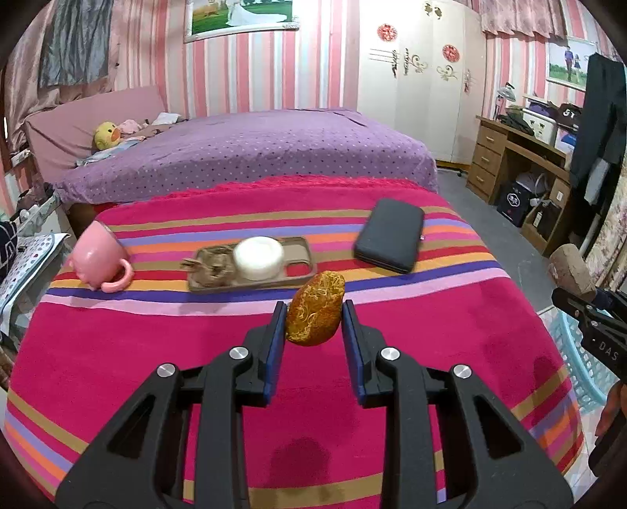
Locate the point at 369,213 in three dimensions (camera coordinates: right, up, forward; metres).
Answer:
(0.088, 0.056, 0.371)

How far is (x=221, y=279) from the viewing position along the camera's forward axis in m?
0.233

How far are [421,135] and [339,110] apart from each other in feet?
2.986

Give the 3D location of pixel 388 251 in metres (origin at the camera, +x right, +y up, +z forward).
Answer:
(0.091, -0.003, 0.284)

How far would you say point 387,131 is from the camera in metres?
1.157

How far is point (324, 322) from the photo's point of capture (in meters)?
0.109

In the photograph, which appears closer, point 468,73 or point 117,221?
point 117,221

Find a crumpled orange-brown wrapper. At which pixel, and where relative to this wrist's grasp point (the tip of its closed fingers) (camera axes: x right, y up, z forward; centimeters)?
[314,309], offset (0.1, 0.7, -1.8)

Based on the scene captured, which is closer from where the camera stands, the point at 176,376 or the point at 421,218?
the point at 176,376

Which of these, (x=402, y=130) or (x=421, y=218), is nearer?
(x=421, y=218)

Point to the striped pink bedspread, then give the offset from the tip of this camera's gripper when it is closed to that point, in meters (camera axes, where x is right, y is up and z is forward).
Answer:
(156, 352), offset (-0.149, -0.064, 0.049)

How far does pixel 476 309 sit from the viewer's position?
8.80 inches

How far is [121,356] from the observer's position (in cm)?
16.5

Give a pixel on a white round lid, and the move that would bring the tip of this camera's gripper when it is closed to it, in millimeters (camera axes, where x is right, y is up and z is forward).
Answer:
(258, 257), offset (-61, 26, 136)

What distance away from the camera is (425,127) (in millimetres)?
2130

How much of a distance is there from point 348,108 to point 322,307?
2.733m

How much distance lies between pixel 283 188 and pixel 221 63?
2761 mm

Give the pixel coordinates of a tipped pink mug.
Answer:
[98,257]

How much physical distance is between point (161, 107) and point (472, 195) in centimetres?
349.5

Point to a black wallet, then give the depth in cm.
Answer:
(389, 234), 30.9 cm

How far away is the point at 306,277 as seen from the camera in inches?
10.26

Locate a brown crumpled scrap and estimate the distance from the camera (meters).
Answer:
[211,268], 0.233 meters

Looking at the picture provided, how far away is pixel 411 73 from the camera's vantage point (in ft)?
5.840
